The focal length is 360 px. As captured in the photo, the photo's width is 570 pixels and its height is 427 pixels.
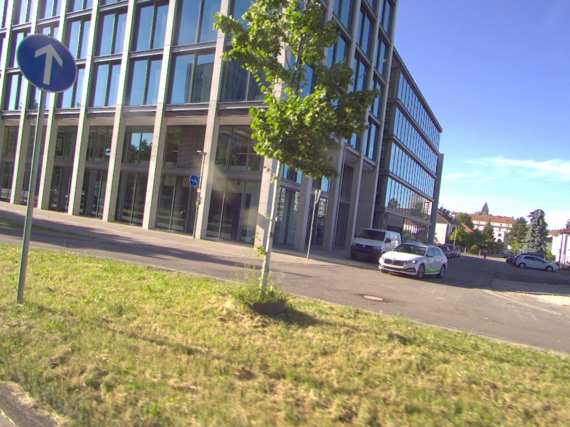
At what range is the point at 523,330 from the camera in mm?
6869

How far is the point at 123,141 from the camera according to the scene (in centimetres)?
2452

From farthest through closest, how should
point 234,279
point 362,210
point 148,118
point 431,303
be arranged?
1. point 362,210
2. point 148,118
3. point 431,303
4. point 234,279

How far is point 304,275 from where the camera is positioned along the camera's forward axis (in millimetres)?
11328

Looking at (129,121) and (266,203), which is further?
(129,121)

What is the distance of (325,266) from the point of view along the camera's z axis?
15763 millimetres

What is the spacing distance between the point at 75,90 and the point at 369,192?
29161 millimetres

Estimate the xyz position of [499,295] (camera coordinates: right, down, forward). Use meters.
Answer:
(7.67, 2.83, 12.67)

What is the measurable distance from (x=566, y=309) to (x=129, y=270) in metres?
12.7

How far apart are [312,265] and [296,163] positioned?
10.7 m

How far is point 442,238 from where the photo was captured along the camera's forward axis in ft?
255

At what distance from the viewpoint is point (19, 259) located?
7.24 metres

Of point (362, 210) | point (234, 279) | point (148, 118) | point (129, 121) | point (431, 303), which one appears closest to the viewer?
point (234, 279)

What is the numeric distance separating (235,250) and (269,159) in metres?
12.3

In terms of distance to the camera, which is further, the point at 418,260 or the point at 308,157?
the point at 418,260

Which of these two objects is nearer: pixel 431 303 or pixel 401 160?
pixel 431 303

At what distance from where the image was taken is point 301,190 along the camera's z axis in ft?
71.8

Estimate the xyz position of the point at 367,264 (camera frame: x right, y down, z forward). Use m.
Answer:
(4.51, 2.65, 19.48)

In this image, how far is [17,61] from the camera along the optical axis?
13.0 ft

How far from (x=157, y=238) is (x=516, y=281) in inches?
782

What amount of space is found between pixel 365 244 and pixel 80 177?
20207mm

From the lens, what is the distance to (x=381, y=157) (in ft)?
105

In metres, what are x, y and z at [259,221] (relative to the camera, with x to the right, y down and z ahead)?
(-1.28, 0.41, 18.57)
